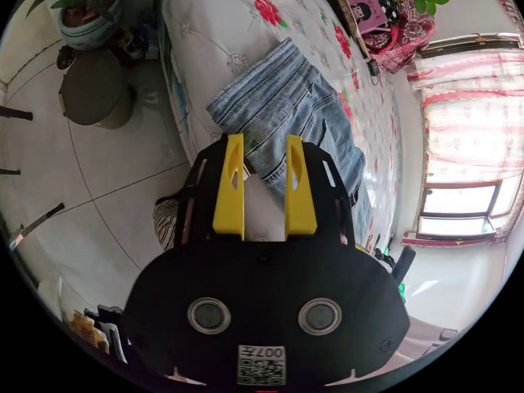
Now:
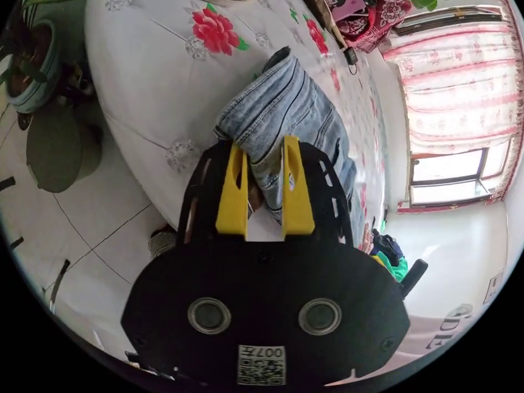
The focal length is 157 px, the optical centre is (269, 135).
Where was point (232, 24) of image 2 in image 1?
[278, 10]
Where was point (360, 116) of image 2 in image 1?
[376, 124]
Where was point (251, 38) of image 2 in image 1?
[289, 22]
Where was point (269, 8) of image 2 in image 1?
[304, 7]
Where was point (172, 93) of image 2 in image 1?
[238, 29]
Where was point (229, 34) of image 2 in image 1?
[275, 15]
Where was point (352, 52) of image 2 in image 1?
[375, 64]
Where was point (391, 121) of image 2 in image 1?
[409, 144]
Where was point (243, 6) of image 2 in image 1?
[286, 1]
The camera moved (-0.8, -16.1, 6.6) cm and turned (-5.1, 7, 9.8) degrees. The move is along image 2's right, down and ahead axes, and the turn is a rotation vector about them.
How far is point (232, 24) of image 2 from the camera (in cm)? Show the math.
Match in image 1: (278, 10)
Lens distortion: too large to triangulate
Depth: about 25.8 cm
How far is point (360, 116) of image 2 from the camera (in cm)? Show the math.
Match in image 1: (376, 124)
Lens distortion: too large to triangulate
Depth: about 97.6 cm
